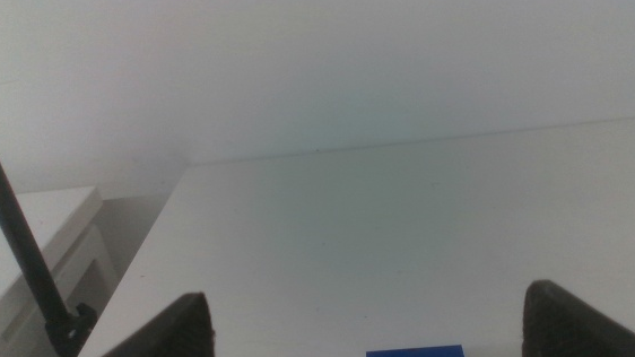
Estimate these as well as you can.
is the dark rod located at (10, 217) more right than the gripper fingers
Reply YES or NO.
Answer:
NO
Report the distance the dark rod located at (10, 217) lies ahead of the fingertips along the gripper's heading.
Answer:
approximately 0.296 meters
